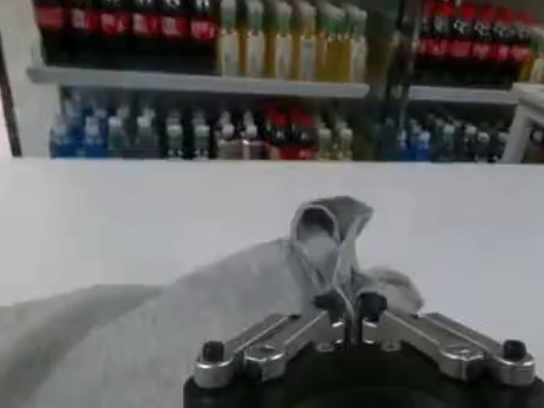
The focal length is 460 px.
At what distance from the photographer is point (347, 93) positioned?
1302 mm

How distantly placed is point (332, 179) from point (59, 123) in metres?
1.00

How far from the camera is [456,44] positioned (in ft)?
4.29

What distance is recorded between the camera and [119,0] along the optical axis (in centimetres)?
114.7

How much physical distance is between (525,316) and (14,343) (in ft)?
1.15

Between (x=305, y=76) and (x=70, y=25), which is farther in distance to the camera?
(x=305, y=76)

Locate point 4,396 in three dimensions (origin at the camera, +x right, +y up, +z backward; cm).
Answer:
(-14.0, -10.1, -25.9)

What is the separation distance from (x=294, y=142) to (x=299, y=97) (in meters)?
0.20

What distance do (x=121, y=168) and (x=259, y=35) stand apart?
2.701 ft

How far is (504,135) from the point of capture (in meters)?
1.46

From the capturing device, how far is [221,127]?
1.35m

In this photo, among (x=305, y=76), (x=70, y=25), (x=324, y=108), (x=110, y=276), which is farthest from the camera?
(x=324, y=108)

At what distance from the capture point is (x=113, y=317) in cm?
30.7

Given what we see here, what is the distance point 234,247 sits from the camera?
402 mm

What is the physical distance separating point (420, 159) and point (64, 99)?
3.688 ft

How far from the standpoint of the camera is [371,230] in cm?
43.8

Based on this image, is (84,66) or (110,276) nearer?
(110,276)

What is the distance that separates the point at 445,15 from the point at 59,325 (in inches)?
52.82

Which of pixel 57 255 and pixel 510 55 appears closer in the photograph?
pixel 57 255

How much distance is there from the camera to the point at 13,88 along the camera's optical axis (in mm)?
1124

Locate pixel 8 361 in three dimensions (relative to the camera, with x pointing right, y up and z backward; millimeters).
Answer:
(-146, -88, -274)

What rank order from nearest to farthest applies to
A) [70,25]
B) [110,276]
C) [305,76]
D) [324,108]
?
[110,276], [70,25], [305,76], [324,108]

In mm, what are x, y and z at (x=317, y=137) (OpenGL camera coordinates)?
(140, 203, -1366)
